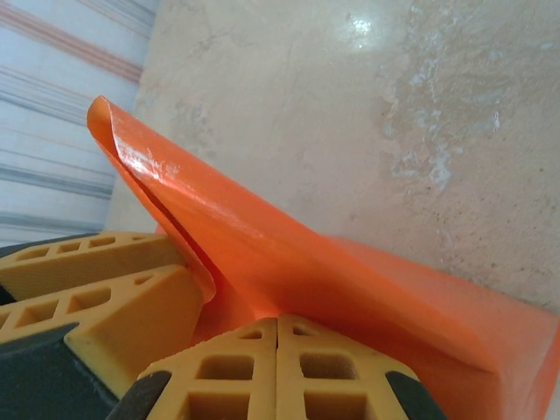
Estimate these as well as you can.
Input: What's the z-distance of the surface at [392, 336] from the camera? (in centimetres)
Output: About 7.5 centimetres
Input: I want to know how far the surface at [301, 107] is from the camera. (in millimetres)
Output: About 321 millimetres
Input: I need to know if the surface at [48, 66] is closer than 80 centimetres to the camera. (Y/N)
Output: Y
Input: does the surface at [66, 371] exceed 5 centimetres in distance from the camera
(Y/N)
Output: Y
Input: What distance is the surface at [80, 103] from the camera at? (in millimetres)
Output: About 580 millimetres
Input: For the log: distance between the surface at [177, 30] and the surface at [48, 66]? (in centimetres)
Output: About 21.4 centimetres
